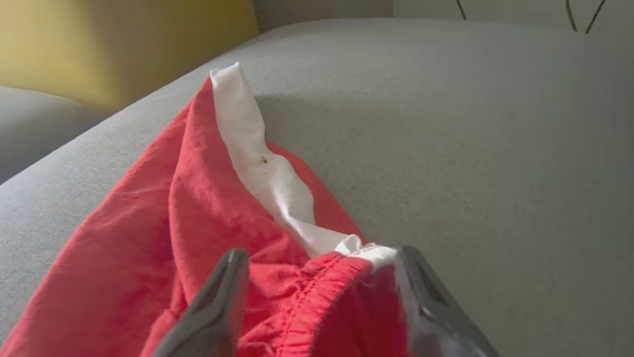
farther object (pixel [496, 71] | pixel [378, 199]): Pixel [496, 71]
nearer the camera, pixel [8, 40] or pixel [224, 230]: Pixel [224, 230]
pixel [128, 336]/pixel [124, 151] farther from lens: Pixel [124, 151]
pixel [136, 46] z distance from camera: 0.537 m
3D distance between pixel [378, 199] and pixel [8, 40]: 0.754 m
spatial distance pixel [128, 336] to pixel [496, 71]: 0.374 m
